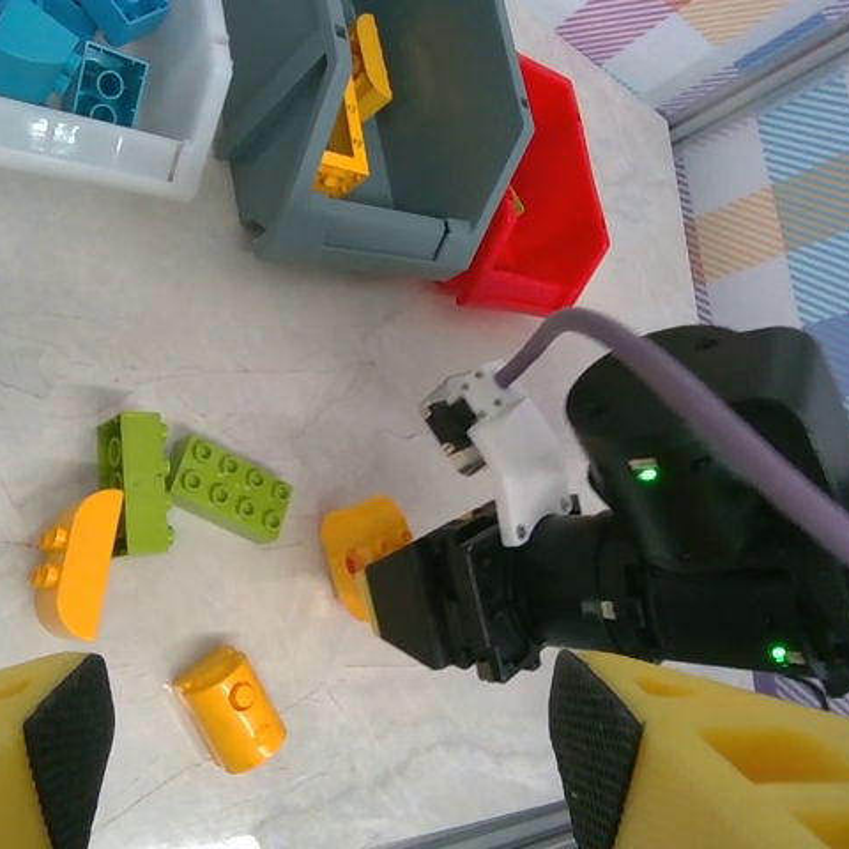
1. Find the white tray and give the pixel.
<62, 156>
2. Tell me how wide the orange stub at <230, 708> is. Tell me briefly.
Approximately 3.5cm.
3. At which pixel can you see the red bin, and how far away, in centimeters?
<558, 230>, 53.7cm
